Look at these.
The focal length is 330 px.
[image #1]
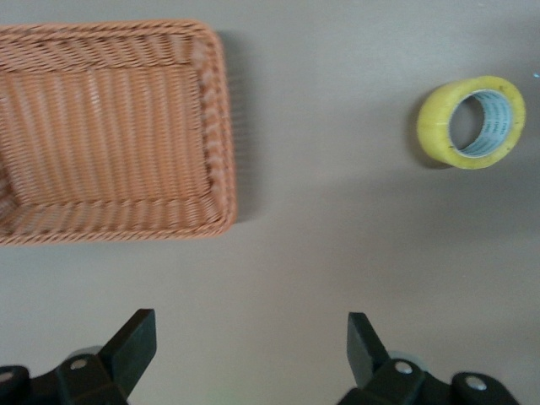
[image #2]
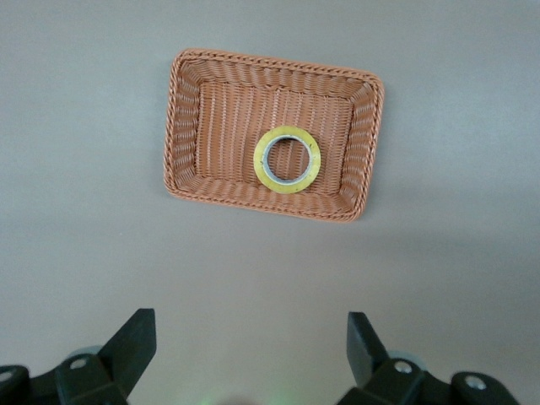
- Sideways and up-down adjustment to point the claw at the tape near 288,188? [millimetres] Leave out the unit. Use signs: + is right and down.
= [+37, -56]
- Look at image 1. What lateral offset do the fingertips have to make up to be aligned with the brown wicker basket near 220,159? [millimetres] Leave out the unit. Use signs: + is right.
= -50
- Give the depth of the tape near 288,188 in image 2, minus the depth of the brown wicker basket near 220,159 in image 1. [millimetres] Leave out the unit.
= 204
